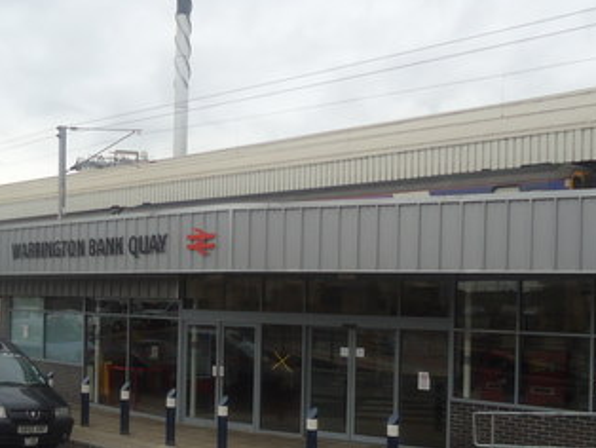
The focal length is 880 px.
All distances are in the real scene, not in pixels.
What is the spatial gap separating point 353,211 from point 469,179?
955cm

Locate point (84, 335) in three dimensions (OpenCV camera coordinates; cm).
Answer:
(-487, 253, 1979)

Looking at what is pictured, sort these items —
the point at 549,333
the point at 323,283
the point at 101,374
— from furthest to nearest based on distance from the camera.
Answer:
1. the point at 101,374
2. the point at 323,283
3. the point at 549,333

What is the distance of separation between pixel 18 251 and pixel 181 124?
32008 millimetres

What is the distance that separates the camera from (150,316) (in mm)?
18259

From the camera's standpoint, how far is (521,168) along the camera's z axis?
21.5 meters

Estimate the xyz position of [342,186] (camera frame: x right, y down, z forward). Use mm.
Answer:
(1253, -1038, 25649)

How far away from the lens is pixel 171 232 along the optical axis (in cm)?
1581

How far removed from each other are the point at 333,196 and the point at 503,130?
504 centimetres

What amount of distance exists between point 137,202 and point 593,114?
55.5ft

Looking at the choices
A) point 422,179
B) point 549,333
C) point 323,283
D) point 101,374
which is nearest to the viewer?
point 549,333

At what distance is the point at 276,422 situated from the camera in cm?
1631

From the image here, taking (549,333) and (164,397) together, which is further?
(164,397)

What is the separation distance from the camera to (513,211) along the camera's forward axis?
1221cm

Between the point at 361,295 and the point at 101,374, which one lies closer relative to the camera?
the point at 361,295

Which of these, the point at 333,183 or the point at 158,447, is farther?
the point at 333,183

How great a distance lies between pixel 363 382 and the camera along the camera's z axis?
15.3 m

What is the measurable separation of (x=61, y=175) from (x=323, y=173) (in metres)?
8.35

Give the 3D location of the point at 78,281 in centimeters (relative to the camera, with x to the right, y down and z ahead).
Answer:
(-496, 130, 1968)

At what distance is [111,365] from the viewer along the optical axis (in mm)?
19282

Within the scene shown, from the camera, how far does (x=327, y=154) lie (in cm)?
2906

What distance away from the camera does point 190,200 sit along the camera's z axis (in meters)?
31.0

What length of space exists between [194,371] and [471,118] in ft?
40.1
